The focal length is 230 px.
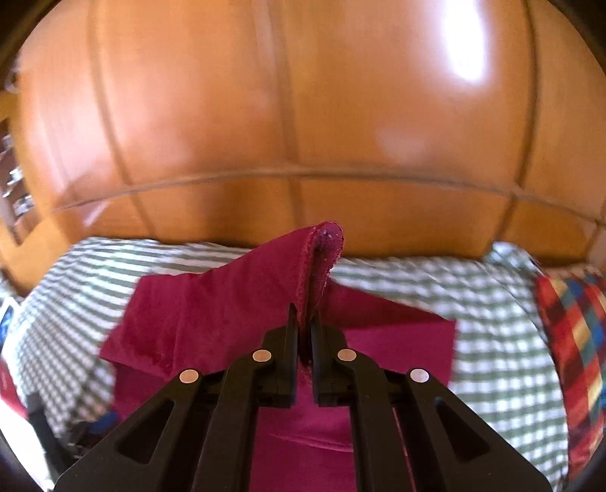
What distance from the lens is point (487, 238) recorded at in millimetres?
341

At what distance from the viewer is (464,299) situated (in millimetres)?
276

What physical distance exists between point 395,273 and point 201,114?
0.385 meters

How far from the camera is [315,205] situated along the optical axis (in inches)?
14.69

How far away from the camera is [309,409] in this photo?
0.194 m

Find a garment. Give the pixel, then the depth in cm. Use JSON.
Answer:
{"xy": [398, 341], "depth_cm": 22.7}

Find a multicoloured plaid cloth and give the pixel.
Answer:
[572, 341]

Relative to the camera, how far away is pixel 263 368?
7.1 cm

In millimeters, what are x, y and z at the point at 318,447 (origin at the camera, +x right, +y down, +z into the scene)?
(14, 186, 167)

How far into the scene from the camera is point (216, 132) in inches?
12.27

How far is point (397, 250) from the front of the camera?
1.314ft

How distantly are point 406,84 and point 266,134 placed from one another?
20.7 centimetres

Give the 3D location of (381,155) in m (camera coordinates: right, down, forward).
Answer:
(0.109, -0.137, 0.296)

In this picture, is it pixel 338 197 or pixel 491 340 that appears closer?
pixel 491 340

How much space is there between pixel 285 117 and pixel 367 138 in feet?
0.384

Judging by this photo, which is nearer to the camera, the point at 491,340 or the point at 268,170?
the point at 491,340

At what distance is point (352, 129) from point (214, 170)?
23.1cm

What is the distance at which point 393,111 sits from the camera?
250 millimetres
